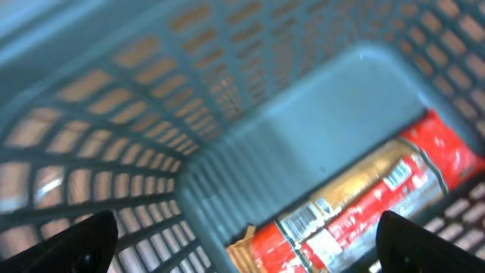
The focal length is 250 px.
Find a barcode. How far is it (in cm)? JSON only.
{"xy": [399, 174], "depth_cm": 27.1}
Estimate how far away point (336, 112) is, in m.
0.332
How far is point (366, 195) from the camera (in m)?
0.273
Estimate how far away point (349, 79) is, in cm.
33.6
